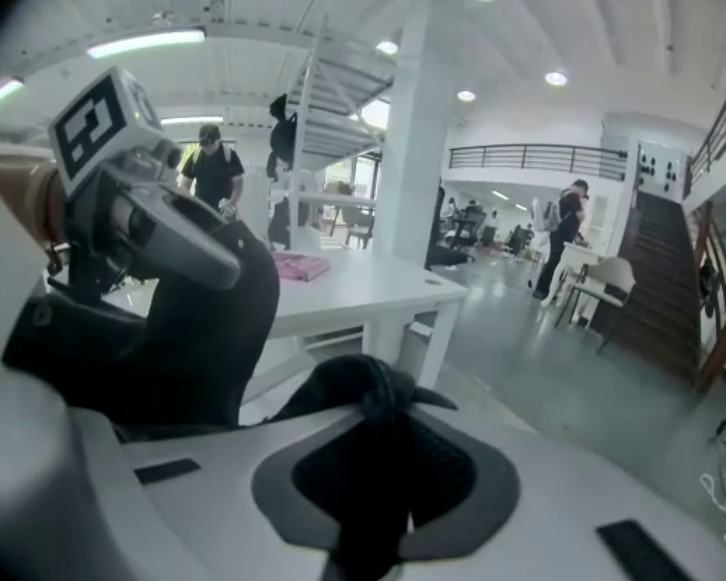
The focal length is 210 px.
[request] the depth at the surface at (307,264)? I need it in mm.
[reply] The surface at (307,264) sits about 641 millimetres away.
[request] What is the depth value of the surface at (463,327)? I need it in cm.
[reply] It's 145.2 centimetres away.
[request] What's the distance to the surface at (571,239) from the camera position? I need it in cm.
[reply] 173.8 centimetres or so.
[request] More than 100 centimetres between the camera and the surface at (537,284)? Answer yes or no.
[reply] yes
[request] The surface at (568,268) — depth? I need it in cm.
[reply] Looks like 166.9 centimetres.
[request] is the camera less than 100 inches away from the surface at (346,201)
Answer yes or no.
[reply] yes
